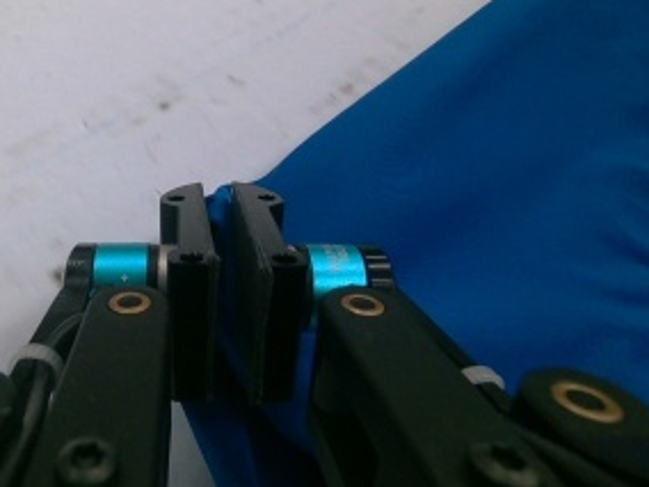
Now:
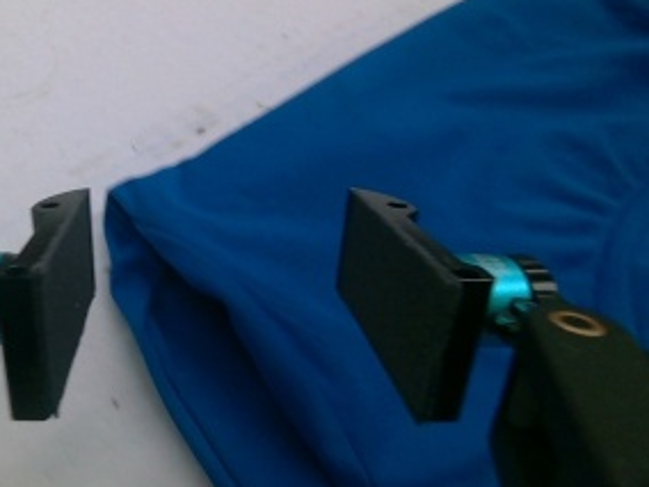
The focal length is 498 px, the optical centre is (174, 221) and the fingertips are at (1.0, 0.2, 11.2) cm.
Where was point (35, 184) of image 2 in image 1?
out of view
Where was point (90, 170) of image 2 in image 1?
[32, 149]
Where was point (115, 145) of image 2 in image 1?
[62, 119]
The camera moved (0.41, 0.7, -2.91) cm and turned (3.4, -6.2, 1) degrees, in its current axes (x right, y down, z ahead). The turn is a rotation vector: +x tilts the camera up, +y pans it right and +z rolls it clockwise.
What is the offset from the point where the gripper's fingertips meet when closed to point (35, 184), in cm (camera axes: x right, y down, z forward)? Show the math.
Match in image 1: out of view, so can't triangulate
Estimated depth ≈ 19.4 cm
Right of the camera = (x − centre x) × depth ÷ focal length = (35 − 174) × 19.4 ÷ 498 = -5.4 cm
Down from the camera = (y − centre y) × depth ÷ focal length = (184 − 221) × 19.4 ÷ 498 = -1.4 cm
Offset = (right, down, depth) − fingertips = (-5.4, -1.4, 19.4) − (1.0, 0.2, 11.2) = (-6.4, -1.6, 8.2) cm
If I closed now, would that point be between the fingertips? no
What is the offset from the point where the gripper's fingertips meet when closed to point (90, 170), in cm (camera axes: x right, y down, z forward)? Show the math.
Match in image 1: (32, 149)
Lens distortion: small
Corrected for the turn = (32, 149) rotated by (-3.4, 6.2, -1) degrees = (89, 182)
Shift in y = 182 − 170 = 12 px
Pixels from centre = 182 − 221 = -39 px
Depth = (focal length × move down − pixels from centre × move ahead) ÷ shift = (498 × 0.7 − (-39) × (-2.91)) ÷ 12 = (348.6 − 113.49) ÷ 12 = 235.11 ÷ 12 = 19.6 cm
Right of the camera = (x − centre x) × depth ÷ focal length = (90 − 174) × 19.6 ÷ 498 = -3.3 cm
Down from the camera = (y − centre y) × depth ÷ focal length = (170 − 221) × 19.6 ÷ 498 = -2.0 cm
Offset = (right, down, depth) − fingertips = (-3.3, -2.0, 19.6) − (1.0, 0.2, 11.2) = (-4.3, -2.2, 8.4) cm
If I closed now, would that point be between the fingertips? no
